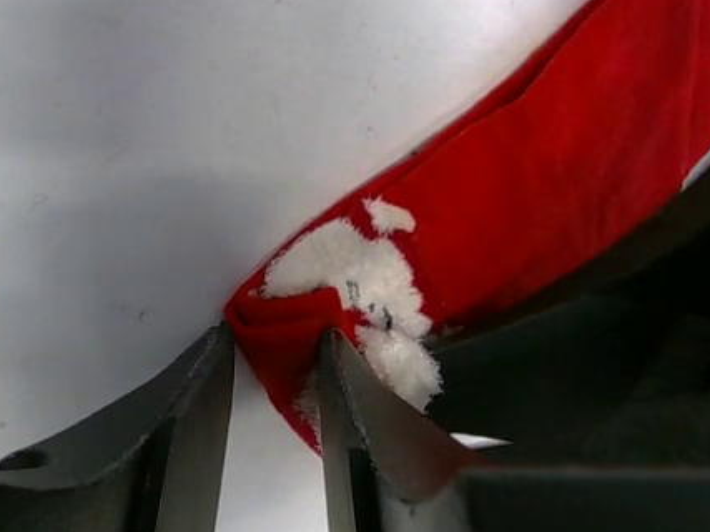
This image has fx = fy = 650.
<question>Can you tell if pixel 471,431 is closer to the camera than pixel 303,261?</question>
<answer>no</answer>
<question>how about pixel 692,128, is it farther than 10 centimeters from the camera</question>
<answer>yes</answer>
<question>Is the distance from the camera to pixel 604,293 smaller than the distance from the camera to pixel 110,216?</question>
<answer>no</answer>
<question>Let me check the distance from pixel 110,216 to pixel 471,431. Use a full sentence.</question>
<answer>As the crow flies, pixel 110,216 to pixel 471,431 is 11.0 centimeters.</answer>
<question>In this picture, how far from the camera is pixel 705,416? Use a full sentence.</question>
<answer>By my estimate, pixel 705,416 is 11.1 centimeters from the camera.</answer>
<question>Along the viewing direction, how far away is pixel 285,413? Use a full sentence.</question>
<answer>From the viewpoint of this photo, pixel 285,413 is 16.6 centimeters away.</answer>
